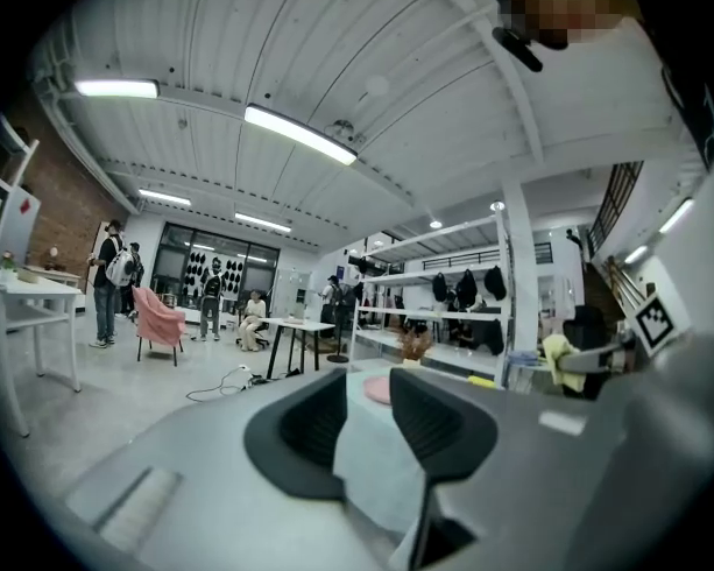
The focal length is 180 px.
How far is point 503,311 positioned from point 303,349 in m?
1.92

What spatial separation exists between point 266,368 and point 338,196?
298.3 cm

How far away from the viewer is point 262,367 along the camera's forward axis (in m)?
2.24

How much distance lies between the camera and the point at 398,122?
54.91 inches

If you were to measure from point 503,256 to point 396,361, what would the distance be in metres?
2.07

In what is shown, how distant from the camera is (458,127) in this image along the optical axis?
1277 millimetres

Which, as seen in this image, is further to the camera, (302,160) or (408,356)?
(302,160)

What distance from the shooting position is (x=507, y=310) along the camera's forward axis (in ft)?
3.50

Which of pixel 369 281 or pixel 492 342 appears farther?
pixel 369 281

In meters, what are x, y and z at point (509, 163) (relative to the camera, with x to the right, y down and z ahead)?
(1.839, -1.479, 1.412)

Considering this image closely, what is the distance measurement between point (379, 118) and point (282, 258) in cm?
392.8

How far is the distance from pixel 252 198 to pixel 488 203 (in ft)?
16.43

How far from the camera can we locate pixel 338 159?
163.5 cm

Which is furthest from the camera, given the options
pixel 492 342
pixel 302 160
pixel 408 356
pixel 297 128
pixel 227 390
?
pixel 302 160

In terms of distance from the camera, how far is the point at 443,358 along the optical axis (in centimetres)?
143.9

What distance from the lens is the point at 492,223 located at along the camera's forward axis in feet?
4.23

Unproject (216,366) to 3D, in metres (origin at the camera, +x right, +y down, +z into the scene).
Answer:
(-1.871, 1.079, 1.870)

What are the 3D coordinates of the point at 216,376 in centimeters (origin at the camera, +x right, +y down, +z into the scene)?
(-165.4, 107.5, 162.2)

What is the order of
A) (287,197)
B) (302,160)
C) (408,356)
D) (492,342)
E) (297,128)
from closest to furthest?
(408,356), (492,342), (297,128), (302,160), (287,197)

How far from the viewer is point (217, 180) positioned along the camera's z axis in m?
2.36

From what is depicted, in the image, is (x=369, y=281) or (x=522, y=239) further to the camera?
(x=369, y=281)

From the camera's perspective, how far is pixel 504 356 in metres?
1.02

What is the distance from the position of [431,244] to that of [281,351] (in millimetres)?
3153
